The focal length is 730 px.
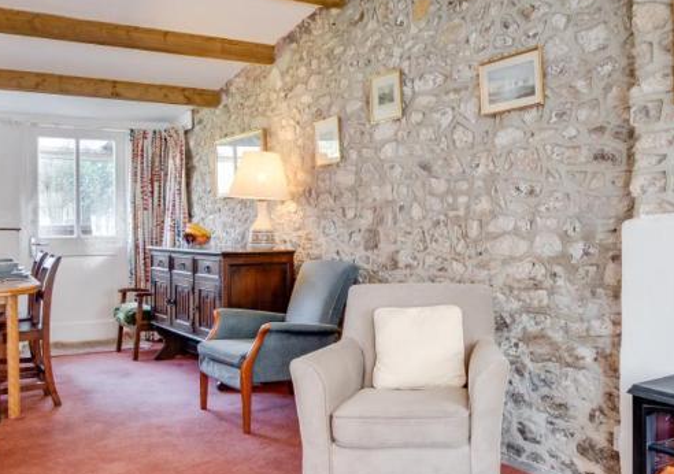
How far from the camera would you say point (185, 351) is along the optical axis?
6.56 metres

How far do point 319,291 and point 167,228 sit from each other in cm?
328

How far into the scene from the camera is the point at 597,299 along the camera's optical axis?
2899 millimetres

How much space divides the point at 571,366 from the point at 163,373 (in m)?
3.67

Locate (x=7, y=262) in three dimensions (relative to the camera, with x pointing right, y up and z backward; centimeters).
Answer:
(-233, -19, -556)

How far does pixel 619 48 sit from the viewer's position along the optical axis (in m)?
2.82

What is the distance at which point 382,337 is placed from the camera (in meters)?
3.07

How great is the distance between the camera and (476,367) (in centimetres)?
263

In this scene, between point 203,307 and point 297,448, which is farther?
point 203,307

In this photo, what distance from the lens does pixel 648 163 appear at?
100 inches

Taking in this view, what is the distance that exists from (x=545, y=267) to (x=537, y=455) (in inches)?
33.6

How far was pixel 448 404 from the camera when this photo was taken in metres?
2.63

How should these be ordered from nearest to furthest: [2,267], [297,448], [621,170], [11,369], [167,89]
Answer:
1. [621,170]
2. [297,448]
3. [11,369]
4. [2,267]
5. [167,89]

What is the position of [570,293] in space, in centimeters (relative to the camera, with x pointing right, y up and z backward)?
(101, -24, -302)

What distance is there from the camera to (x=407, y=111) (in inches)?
161

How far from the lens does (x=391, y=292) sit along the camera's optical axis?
3.27 metres

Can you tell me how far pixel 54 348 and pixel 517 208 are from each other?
523 cm

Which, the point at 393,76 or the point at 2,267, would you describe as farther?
the point at 2,267

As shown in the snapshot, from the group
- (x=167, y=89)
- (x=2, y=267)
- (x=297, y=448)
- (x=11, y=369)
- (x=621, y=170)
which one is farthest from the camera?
(x=167, y=89)

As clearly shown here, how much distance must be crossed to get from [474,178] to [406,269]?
756 millimetres

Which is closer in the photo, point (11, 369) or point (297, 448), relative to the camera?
point (297, 448)

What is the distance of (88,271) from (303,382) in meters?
5.35

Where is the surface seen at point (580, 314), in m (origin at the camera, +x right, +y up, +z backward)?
(1.04, -0.33, -2.98)
